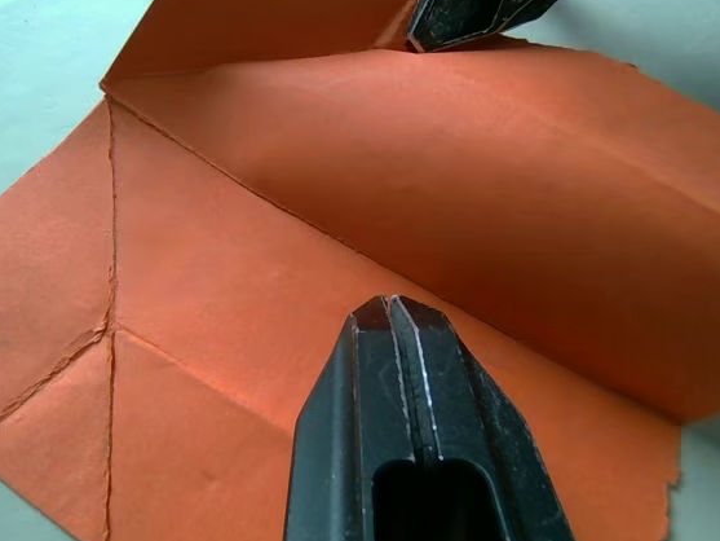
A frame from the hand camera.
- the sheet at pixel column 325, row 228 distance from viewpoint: 11.4 cm
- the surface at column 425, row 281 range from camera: 11.0 cm
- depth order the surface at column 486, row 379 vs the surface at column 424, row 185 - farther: the surface at column 424, row 185
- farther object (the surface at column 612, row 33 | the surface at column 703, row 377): the surface at column 612, row 33
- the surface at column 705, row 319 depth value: 8.8 cm
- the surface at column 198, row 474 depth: 8.4 cm
